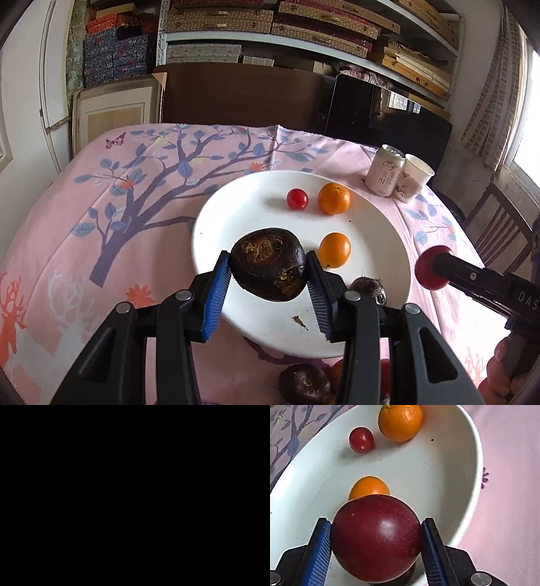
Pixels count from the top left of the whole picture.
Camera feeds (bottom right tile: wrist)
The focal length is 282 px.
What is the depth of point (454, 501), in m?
0.206
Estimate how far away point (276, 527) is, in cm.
30.5
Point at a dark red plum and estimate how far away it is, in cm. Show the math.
Location: (378, 536)
Edge pixels: (338, 509), (416, 559)
Size in the image = sqrt((416 - 338)^2 + (559 - 509)^2) = 93 px
Actual size: about 3.8 cm
Distance = focal length * actual size / size in the image = 282 * 3.8 / 93 = 11.5 cm
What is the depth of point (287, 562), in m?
0.087
